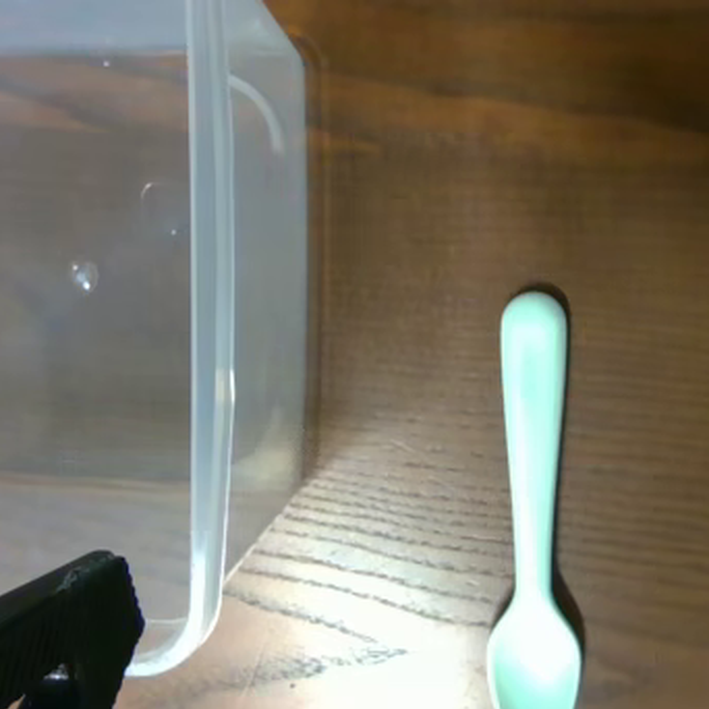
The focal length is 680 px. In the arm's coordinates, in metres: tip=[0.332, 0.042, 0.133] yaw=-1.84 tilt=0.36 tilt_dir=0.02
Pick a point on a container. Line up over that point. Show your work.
Container: at (50, 144)
Where the gripper would land: (492, 435)
Gap right in the image: about -0.165 m
Gap up in the image: about 0.104 m
Image right, in the arm's axes = (cos(yaw), sin(yaw)) = (cos(-1.84), sin(-1.84)) = (-0.266, -0.964)
Image up, in the arm's axes = (-sin(yaw), cos(yaw)) = (0.964, -0.266)
Move = gap right * image right + gap up * image up = -0.165 * (-0.266, -0.964) + 0.104 * (0.964, -0.266) = (0.144, 0.131) m
New position = tip + move = (0.332, 0.042) + (0.144, 0.131) = (0.476, 0.173) m
Length of the move = sqrt(0.144^2 + 0.131^2) = 0.195 m
Lined up before moving (within 0.02 m)? 0.195 >= 0.02, so no
